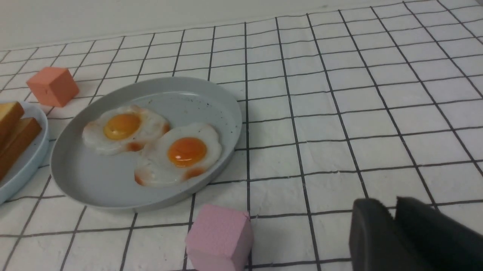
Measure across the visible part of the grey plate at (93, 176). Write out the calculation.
Physical span ≈ 18.1 cm
Opposite edges: (51, 167), (241, 124)
Span in the image = √((241 - 51)² + (167 - 124)²) = 195 px
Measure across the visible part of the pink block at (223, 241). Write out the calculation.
Physical span ≈ 4.7 cm
Opposite edges: (187, 234), (251, 247)
Span in the image = √((251 - 187)² + (247 - 234)²) = 65 px
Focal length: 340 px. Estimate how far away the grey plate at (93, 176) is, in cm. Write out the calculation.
Distance = focal length · physical span / span in the image = 340 · 18.1 / 195 = 31.6 cm
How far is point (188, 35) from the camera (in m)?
0.519
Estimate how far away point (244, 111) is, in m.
0.373
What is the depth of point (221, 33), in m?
0.510
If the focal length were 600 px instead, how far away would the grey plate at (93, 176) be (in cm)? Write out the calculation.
Distance = focal length · physical span / span in the image = 600 · 18.1 / 195 = 55.7 cm
